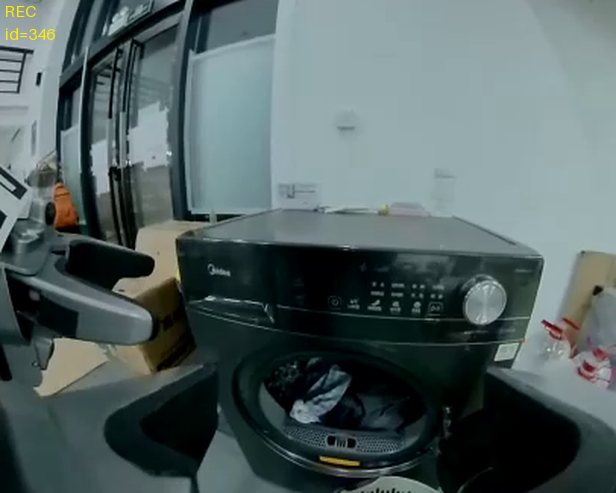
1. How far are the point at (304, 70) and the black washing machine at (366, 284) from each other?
About 114.1cm.
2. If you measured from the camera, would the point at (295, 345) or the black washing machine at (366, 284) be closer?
It looks like the black washing machine at (366, 284) is nearer.
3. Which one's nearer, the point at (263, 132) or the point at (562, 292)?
The nearer one is the point at (562, 292).
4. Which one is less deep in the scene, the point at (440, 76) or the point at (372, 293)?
The point at (372, 293) is the nearer one.
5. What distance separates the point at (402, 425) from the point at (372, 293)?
Straight line: 44.8cm.
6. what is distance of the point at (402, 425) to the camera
The point at (402, 425) sits about 44.9cm away.
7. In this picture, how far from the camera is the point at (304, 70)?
The camera is 97.9cm from the point at (304, 70).
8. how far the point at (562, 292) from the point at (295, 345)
Just about 149.6cm.
